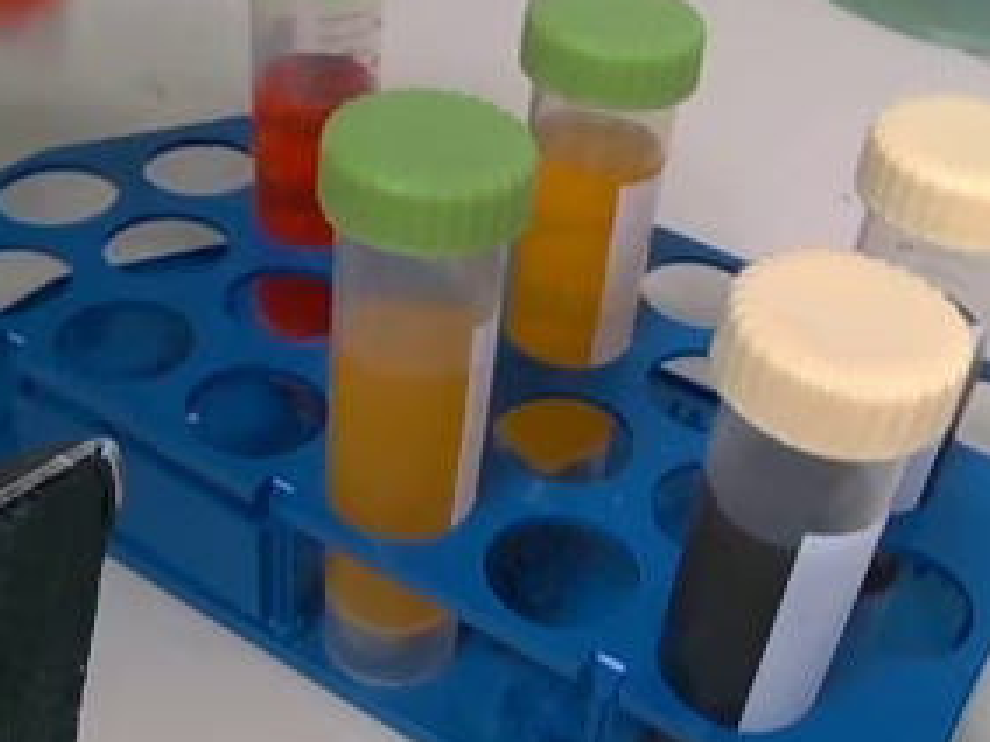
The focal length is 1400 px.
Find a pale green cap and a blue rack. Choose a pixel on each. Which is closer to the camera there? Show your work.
Pale green cap: at (428, 173), depth ≈ 21.0 cm
Blue rack: at (155, 351), depth ≈ 29.6 cm
Compare the depths: 21.0 < 29.6
Answer: pale green cap
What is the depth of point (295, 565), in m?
0.27
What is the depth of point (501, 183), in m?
0.21
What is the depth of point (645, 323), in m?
0.31
